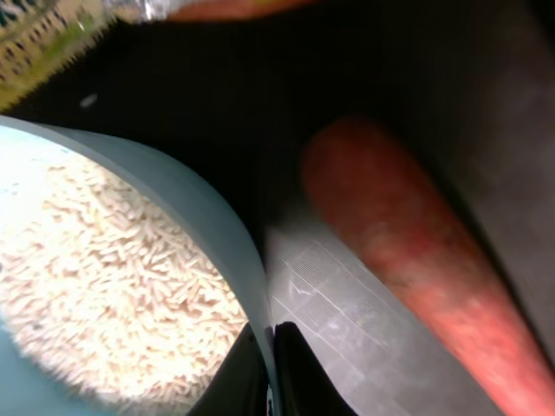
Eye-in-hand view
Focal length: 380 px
Measured from the camera, the farther of the spot at column 44, row 351 and the spot at column 375, row 30 is the spot at column 44, row 351.
Measured in 3D, the distance from the spot at column 463, row 188 to the spot at column 386, row 200 is 3.9 centimetres.
The spot at column 71, row 105 appears at a camera distance of 11.4 centimetres.
A straight line from the spot at column 375, row 30 to the spot at column 71, row 105 would be 9.2 centimetres long.
The spot at column 386, row 200 appears at a camera distance of 8.8 centimetres.
From where the picture was taken, the spot at column 542, row 157 is about 10.8 centimetres away.
